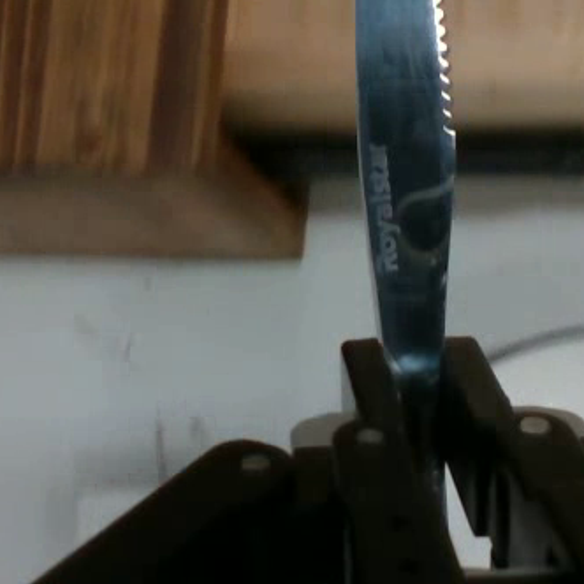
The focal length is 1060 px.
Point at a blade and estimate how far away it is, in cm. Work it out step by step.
Position in the image: (401, 37)
Opposite edges: (359, 124), (449, 119)
Size in pixels = √((449 − 359)² + (124 − 119)²) = 90 px
Physical size ≈ 1.5 cm
Depth = focal length × physical size / size in pixels = 1060 × 1.5 / 90 = 17.7 cm
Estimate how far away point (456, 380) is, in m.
0.17
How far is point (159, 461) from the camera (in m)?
0.43
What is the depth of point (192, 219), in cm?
35.8
